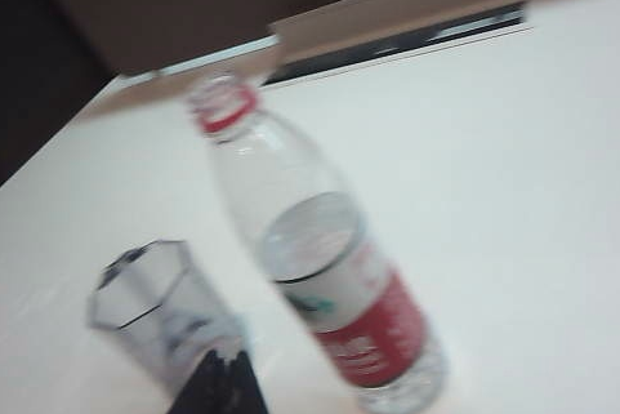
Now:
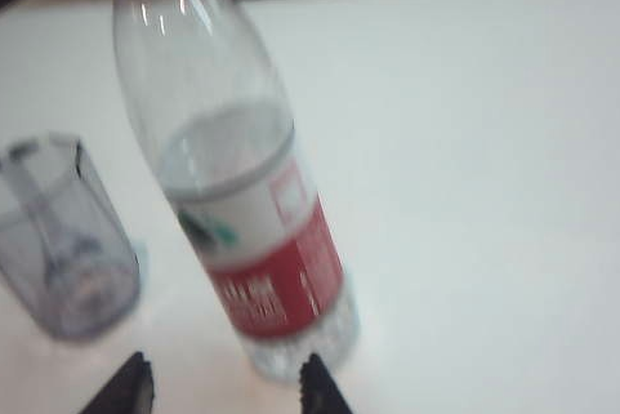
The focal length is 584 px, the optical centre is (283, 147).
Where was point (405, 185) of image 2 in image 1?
[460, 233]
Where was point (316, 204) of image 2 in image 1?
[392, 269]
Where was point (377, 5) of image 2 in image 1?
[403, 67]
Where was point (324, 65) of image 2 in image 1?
[366, 130]
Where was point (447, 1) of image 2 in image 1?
[467, 54]
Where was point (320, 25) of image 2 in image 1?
[355, 93]
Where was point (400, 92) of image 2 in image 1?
[439, 146]
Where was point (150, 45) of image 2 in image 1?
[244, 173]
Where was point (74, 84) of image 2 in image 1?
[145, 181]
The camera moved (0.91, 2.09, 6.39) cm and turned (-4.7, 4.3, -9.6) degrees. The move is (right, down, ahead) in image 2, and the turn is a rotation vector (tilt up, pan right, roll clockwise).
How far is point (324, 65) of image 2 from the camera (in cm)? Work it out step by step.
In image 1: (366, 130)
Lens distortion: small
With the camera's turn undone = (366, 130) rotated by (4.7, -4.3, 9.6) degrees = (328, 93)
Shift in y = 93 - 65 = 28 px
Pixels from centre = 93 - 147 = -54 px
Depth = (focal length × move down - pixels from centre × move ahead) / shift = (584 × 2.09 - (-54) × 6.39) / 28 = (1220.56 - (-345.06)) / 28 = 1565.62 / 28 = 55.9 cm
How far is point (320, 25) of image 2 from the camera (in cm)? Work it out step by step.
In image 1: (355, 93)
Lens distortion: small
With the camera's turn undone = (355, 93) rotated by (4.7, -4.3, 9.6) degrees = (324, 54)
Shift in y = 54 - 25 = 29 px
Pixels from centre = 54 - 147 = -93 px
Depth = (focal length × move down - pixels from centre × move ahead) / shift = (584 × 2.09 - (-93) × 6.39) / 29 = (1220.56 - (-594.27)) / 29 = 1814.83 / 29 = 62.6 cm
